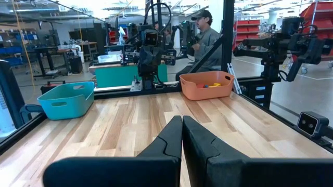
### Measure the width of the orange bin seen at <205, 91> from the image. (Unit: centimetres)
Approximately 20.0 centimetres

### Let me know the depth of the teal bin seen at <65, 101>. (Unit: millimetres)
Approximately 534 millimetres

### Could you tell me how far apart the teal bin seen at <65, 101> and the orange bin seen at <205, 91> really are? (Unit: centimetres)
Approximately 48.1 centimetres

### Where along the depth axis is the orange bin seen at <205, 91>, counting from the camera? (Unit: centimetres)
Approximately 64.1 centimetres

